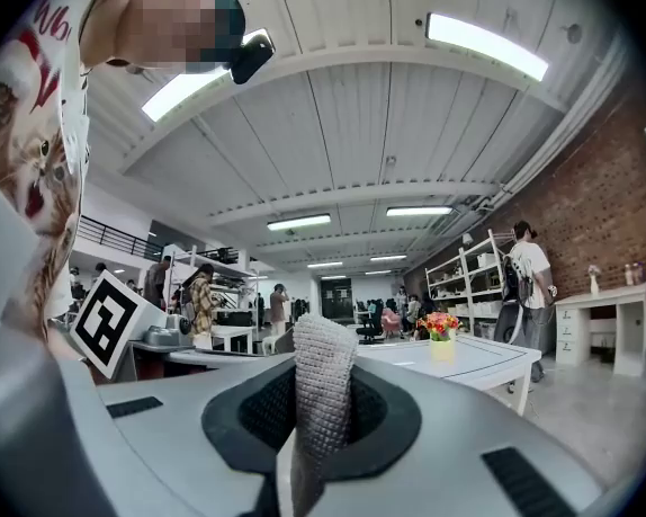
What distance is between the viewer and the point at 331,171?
2.417m

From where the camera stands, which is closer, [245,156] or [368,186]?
[245,156]

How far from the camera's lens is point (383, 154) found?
2100mm

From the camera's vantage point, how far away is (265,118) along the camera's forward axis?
1511 mm

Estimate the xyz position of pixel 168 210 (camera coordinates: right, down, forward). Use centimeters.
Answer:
(-321.7, -106.0, 273.9)

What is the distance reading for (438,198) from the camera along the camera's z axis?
302.3 cm

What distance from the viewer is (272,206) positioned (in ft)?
9.673

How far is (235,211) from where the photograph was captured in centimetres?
311.2

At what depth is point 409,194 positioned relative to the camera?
104.74 inches

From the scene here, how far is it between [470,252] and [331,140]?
11.090 ft

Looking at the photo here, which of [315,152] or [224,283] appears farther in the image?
[224,283]

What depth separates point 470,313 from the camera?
2755 millimetres

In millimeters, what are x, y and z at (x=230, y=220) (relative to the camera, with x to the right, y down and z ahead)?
(-1855, -786, 3116)

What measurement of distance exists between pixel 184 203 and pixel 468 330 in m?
6.576

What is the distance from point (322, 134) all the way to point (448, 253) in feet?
16.201

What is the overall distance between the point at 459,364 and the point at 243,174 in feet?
9.625

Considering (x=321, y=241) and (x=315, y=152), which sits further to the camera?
(x=321, y=241)

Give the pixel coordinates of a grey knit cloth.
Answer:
(322, 376)
